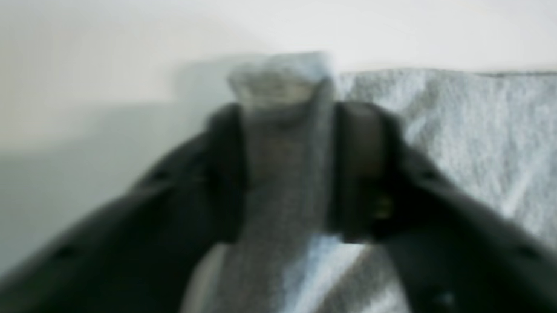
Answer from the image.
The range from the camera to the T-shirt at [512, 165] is 13.3 cm.
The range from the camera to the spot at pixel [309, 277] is 11.0 cm.
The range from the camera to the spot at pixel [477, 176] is 13.1 cm.
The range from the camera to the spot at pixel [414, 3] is 14.0 cm.
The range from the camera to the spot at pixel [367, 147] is 8.8 cm.
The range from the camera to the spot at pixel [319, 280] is 11.1 cm.
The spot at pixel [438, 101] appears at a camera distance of 13.3 cm.
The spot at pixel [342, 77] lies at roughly 13.1 cm from the camera.
